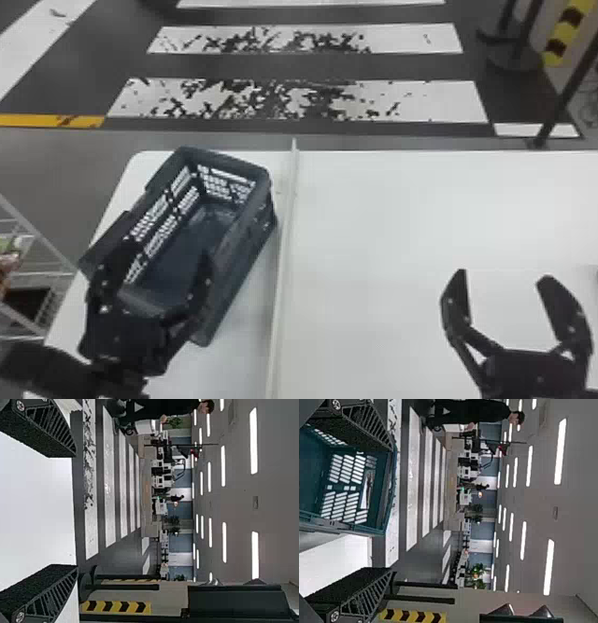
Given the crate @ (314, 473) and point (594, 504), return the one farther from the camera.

point (594, 504)

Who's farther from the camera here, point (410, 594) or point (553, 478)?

point (553, 478)

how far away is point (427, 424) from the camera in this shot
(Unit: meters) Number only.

4.06

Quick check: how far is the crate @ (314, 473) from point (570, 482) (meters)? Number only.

3.78

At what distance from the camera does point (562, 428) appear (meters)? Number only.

3.77

